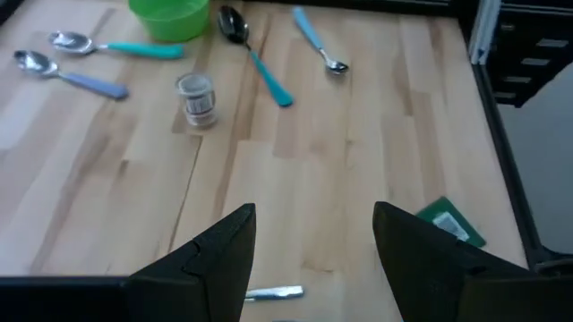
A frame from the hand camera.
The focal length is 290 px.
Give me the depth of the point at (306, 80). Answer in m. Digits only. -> 0.40
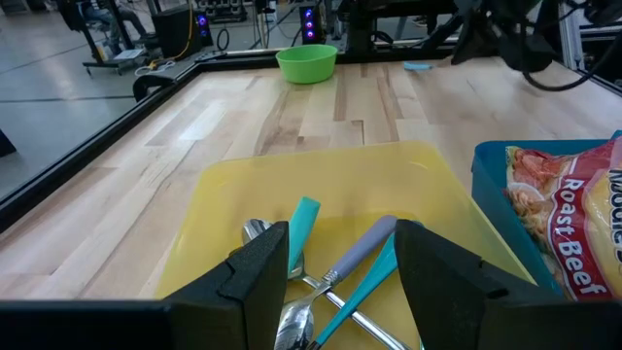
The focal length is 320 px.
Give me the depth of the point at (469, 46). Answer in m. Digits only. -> 0.46
